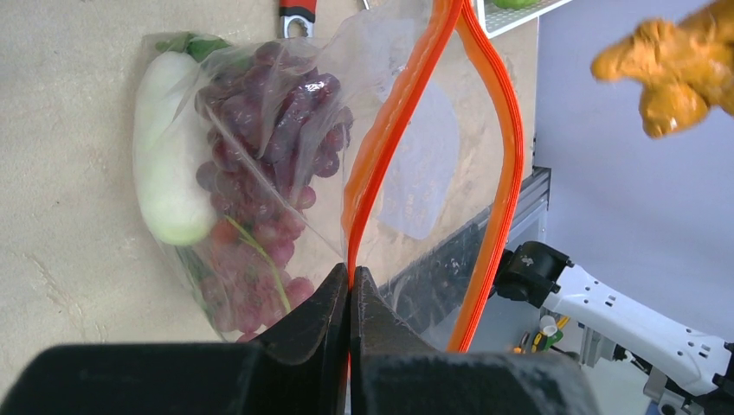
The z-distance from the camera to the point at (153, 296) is 31 centimetres.
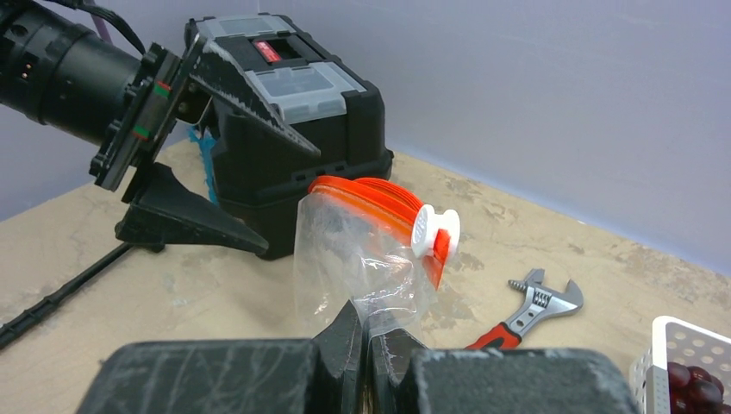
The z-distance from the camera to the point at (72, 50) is 19 centimetres.
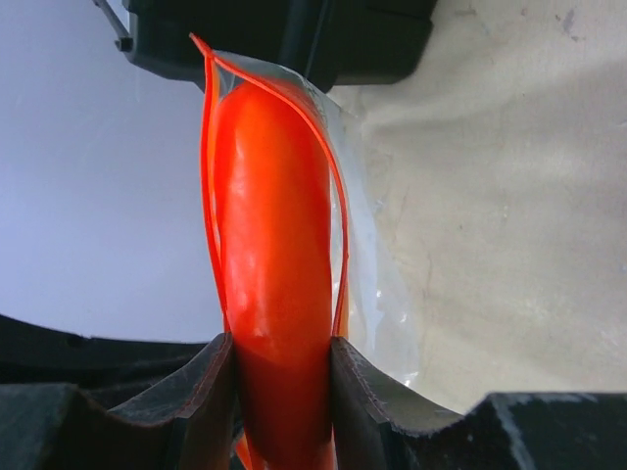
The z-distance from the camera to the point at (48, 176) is 54 centimetres.
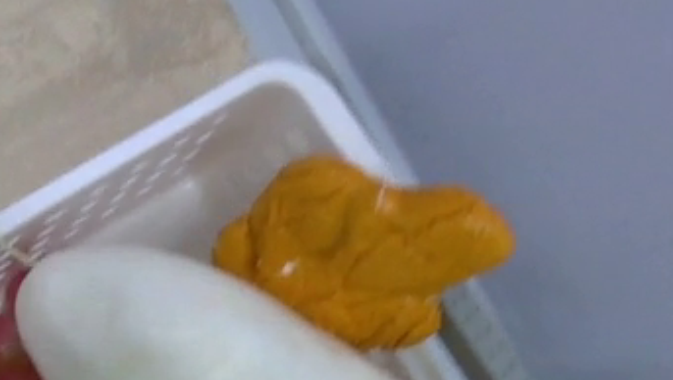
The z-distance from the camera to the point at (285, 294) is 25 centimetres.
